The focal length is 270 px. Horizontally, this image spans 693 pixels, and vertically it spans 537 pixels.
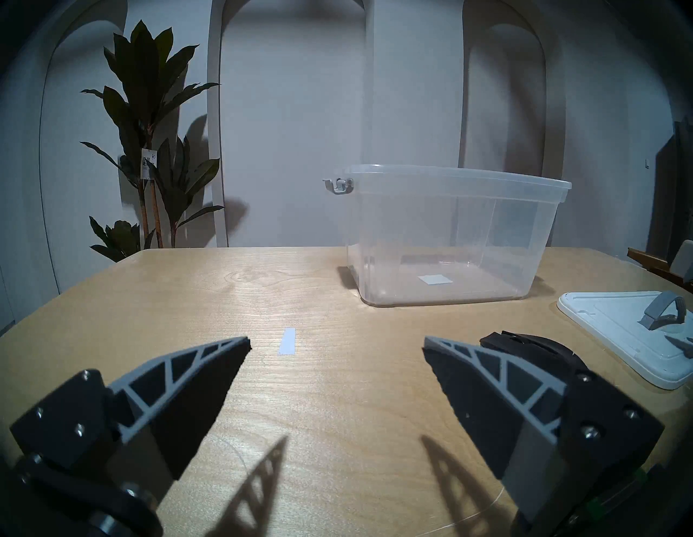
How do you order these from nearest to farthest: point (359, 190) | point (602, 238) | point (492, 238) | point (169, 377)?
point (169, 377), point (359, 190), point (492, 238), point (602, 238)

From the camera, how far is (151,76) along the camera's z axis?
2.698ft

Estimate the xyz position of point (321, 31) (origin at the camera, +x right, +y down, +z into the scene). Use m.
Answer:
(-0.117, -1.288, 1.259)

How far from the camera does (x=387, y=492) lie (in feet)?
0.394

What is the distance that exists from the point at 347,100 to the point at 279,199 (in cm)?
67.3

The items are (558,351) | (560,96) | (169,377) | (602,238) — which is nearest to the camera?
(169,377)

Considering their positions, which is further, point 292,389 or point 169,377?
point 292,389

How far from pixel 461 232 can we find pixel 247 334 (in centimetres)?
25.6

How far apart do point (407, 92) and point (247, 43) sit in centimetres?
90.3

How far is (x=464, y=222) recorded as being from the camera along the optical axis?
0.940 ft

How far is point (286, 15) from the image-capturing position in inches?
47.52

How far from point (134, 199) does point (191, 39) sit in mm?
842

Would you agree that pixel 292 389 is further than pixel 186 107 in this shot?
No

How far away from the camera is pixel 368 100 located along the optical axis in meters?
1.314

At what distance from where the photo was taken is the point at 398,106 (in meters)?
1.282

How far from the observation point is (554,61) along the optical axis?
1.378 m

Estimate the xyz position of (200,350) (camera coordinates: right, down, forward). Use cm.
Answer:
(-4.8, 2.8, 8.4)

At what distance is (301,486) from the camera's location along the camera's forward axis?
12.2cm

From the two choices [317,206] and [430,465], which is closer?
[430,465]

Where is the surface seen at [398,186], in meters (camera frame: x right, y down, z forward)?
(0.056, -0.080, 0.257)

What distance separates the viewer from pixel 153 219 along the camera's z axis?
111.5 cm

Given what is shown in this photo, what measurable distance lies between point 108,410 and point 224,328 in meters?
0.231

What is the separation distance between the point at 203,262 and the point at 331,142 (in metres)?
1.212
